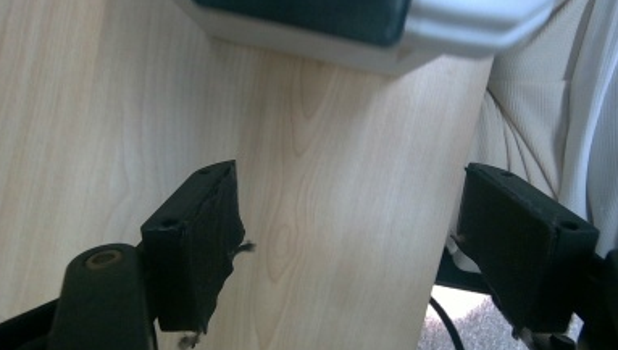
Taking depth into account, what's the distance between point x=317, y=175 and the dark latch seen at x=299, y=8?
around 166 millimeters
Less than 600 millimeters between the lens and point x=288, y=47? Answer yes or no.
yes
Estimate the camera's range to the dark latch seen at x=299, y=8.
around 105 millimeters
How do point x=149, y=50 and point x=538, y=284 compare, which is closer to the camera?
point x=538, y=284
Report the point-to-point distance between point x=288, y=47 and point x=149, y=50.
around 101 millimeters
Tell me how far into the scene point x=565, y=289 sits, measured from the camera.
around 70 millimeters
